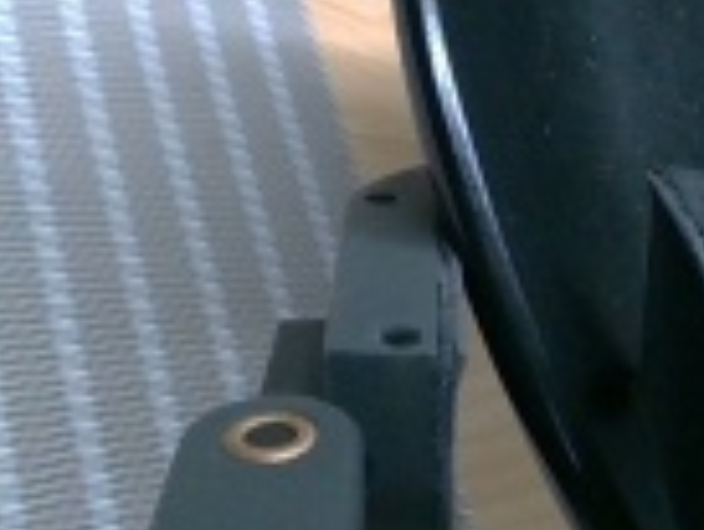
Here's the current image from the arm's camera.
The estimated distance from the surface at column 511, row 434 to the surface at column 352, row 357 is 140 mm.
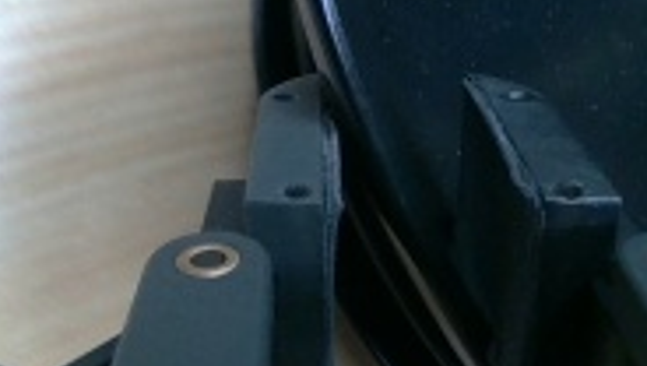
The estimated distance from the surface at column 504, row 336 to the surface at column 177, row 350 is 42 mm.
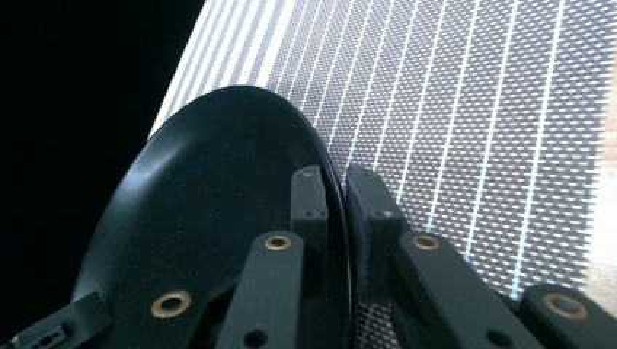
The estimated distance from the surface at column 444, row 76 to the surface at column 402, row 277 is 82 mm.
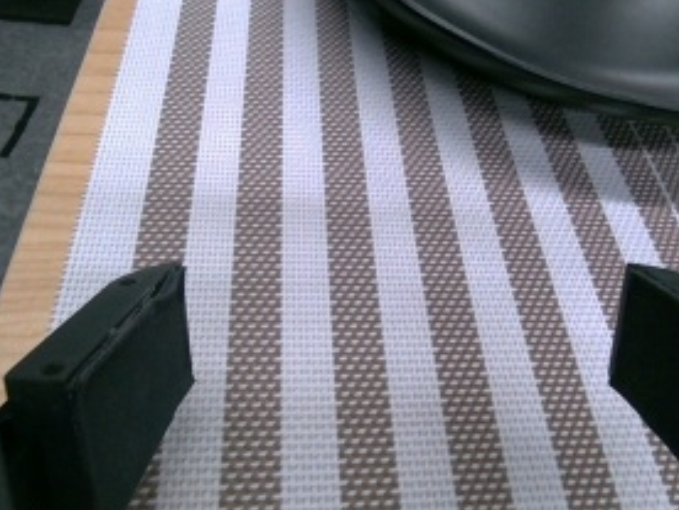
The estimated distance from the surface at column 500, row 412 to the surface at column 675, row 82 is 148 mm.
